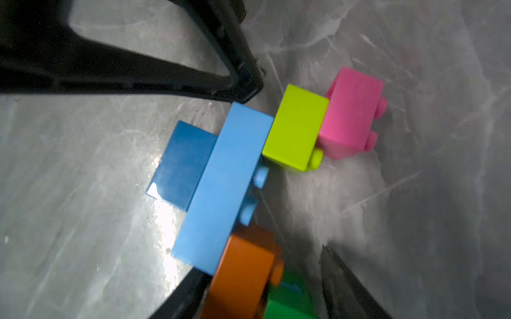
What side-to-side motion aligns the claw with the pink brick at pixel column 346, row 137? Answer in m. 0.031 meters right
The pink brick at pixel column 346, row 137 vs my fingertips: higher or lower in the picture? higher
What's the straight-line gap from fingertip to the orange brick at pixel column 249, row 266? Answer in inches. 1.4 inches
